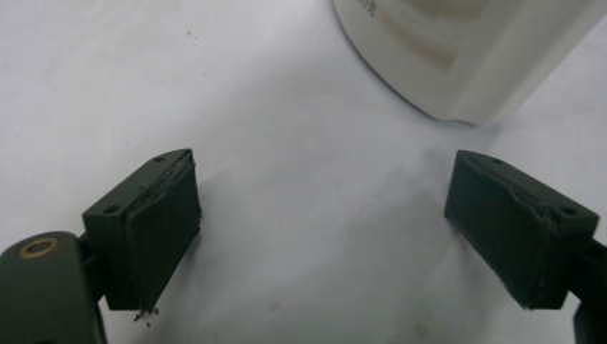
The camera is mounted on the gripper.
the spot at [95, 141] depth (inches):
4.4
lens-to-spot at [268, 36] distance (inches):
5.3
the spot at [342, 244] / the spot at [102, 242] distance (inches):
2.6
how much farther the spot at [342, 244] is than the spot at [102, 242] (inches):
1.5
